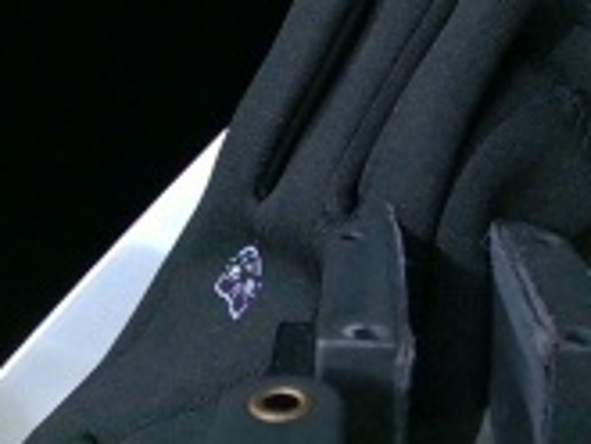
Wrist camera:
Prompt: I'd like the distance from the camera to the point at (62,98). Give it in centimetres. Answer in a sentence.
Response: In this image, the depth of the point at (62,98) is roughly 72.6 cm.

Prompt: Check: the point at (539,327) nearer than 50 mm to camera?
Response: no

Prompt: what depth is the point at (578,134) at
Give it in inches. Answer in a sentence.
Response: Seen from the camera, the point at (578,134) lies at a depth of 3.9 in.

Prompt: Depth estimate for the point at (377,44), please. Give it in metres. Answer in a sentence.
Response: Looking through the camera, the point at (377,44) is about 0.122 m away.

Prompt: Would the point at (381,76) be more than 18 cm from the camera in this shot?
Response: no

